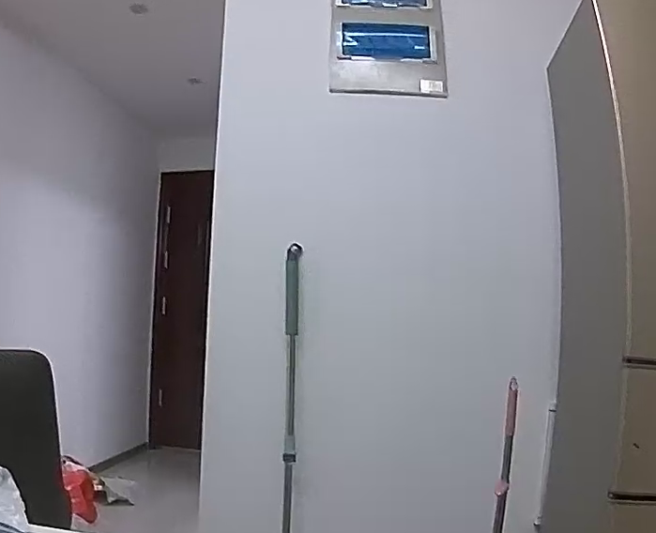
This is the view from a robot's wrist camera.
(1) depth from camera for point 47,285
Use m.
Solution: 2.820 m.
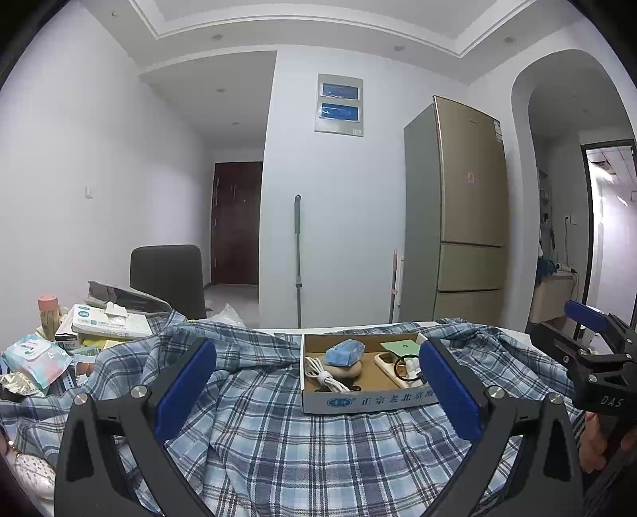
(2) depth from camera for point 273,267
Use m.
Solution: 1.507 m.
